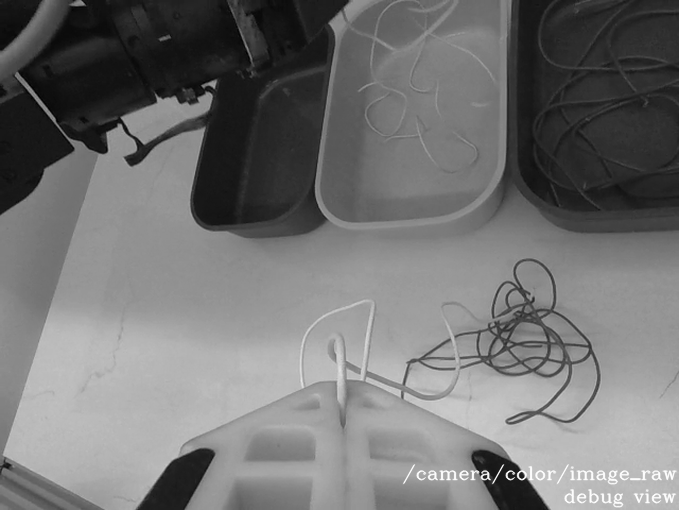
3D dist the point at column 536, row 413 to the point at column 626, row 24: 33 cm.
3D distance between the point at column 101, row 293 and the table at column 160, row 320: 14 cm.
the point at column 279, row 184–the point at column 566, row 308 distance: 32 cm.
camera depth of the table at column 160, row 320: 53 cm.
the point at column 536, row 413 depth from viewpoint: 30 cm.
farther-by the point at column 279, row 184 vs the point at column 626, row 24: 14 cm.
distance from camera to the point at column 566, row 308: 31 cm.
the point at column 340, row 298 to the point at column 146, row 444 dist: 29 cm.
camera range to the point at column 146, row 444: 48 cm.
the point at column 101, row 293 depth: 60 cm.
